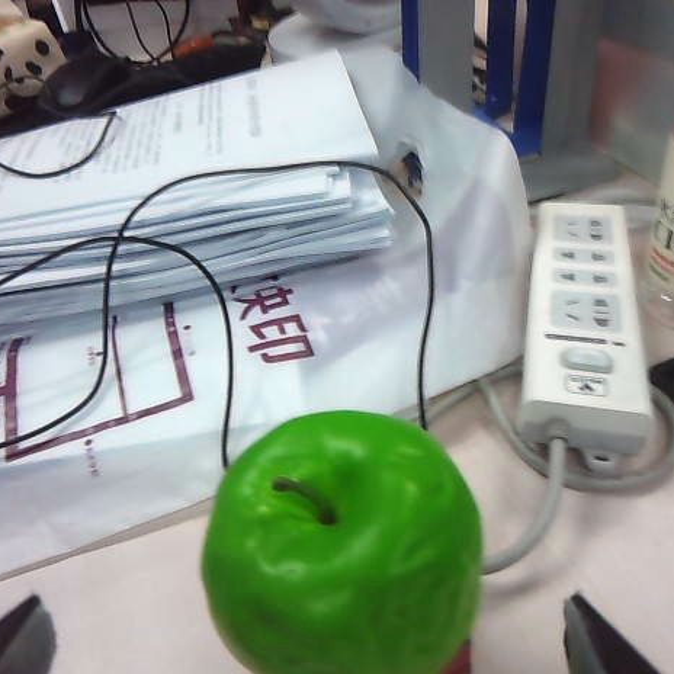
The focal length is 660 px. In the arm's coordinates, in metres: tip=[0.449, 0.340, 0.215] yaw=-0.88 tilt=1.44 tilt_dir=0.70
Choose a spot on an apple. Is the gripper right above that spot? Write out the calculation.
Apple: pixel (342, 558)
Going straight down, the gripper lands: below the picture
Gap right in the picture ≈ -0.002 m
Gap up in the picture ≈ 0.040 m
Picture right, in the arm's axes = (cos(yaw), sin(yaw)) = (cos(-0.88), sin(-0.88)) = (0.637, -0.771)
Picture up, in the arm's axes = (-sin(yaw), cos(yaw)) = (0.771, 0.637)
Move = gap right × picture right + gap up × picture up = -0.002 × (0.637, -0.771) + 0.040 × (0.771, 0.637) = (0.030, 0.027) m
Target = tip + move = (0.449, 0.340) + (0.030, 0.027) = (0.479, 0.367) m
Length of the move = √(0.030² + 0.027²) = 0.040 m
Lined up (within 0.02 m)? 0.040 ≥ 0.02, so no
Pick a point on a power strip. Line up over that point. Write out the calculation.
Power strip: pixel (587, 327)
Going straight down, the gripper lands: below the picture
Gap right in the picture ≈ 0.108 m
Gap up in the picture ≈ 0.219 m
Picture right, in the arm's axes = (cos(yaw), sin(yaw)) = (cos(-0.88), sin(-0.88)) = (0.637, -0.771)
Picture up, in the arm's axes = (-sin(yaw), cos(yaw)) = (0.771, 0.637)
Move = gap right × picture right + gap up × picture up = 0.108 × (0.637, -0.771) + 0.219 × (0.771, 0.637) = (0.238, 0.056) m
Target = tip + move = (0.449, 0.340) + (0.238, 0.056) = (0.687, 0.396) m
Length of the move = √(0.238² + 0.056²) = 0.244 m
Lined up before the move (within 0.02 m)? 0.244 ≥ 0.02, so no
